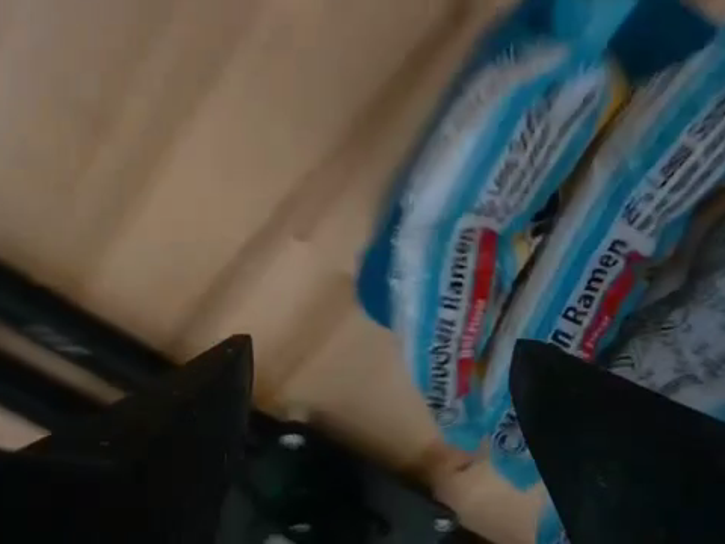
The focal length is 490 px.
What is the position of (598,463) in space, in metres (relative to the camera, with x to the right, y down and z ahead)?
(0.037, 0.030, 0.077)

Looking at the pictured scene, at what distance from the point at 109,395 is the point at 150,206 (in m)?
0.111

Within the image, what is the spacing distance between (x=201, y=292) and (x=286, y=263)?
0.157ft

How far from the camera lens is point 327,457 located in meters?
0.273

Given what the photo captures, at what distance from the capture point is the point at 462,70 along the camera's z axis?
203 mm

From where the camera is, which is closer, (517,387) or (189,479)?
(189,479)

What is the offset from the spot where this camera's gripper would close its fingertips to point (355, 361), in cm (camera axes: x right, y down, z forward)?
(-1.0, 2.9, 15.7)

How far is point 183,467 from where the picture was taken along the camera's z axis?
0.222ft

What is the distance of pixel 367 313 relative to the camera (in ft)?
0.829

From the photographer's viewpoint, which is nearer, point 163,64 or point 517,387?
point 517,387

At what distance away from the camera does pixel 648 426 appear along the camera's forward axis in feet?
0.222

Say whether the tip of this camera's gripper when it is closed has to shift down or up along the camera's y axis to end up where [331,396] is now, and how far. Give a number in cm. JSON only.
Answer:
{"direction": "down", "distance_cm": 5.1}

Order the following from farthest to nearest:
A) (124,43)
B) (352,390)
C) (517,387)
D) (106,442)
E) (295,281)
(352,390) → (295,281) → (124,43) → (517,387) → (106,442)

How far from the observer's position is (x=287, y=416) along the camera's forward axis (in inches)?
11.17

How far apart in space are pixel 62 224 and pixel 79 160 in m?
0.035

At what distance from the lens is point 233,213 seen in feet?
0.757

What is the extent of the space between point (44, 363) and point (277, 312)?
0.425ft

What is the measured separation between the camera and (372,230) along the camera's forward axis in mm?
234

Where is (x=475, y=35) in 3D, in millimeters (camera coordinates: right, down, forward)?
(45, -95, 198)

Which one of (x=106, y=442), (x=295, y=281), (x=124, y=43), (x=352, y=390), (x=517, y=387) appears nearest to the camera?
(x=106, y=442)

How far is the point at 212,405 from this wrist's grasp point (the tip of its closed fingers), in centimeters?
4.4

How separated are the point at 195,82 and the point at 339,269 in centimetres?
10.6

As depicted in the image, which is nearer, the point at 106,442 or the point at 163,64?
the point at 106,442

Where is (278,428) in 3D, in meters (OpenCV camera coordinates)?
(-0.048, 0.088, 0.274)

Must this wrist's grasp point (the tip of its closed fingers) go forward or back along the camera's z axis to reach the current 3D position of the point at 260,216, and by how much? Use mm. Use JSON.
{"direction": "forward", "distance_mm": 121}

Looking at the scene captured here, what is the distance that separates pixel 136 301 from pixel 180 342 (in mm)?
32

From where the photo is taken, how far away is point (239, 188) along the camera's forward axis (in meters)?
0.225
